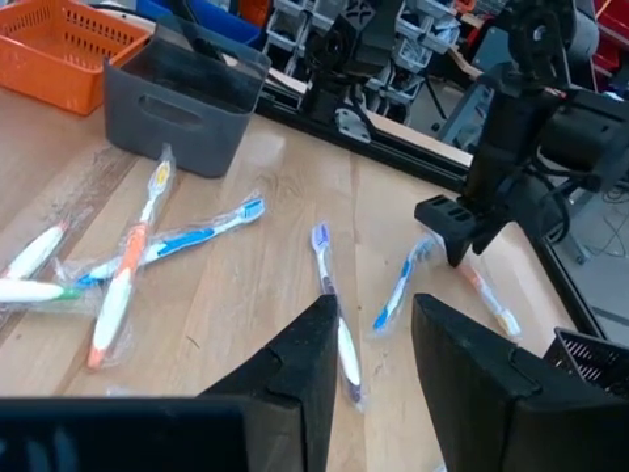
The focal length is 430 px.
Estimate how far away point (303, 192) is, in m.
0.49
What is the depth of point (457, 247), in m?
0.46
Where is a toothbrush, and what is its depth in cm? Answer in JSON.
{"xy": [168, 244], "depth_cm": 34.3}
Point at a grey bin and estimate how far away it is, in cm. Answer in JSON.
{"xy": [201, 84], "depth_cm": 55.3}
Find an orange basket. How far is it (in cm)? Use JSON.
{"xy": [46, 39], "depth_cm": 47.7}
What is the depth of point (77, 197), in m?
0.35
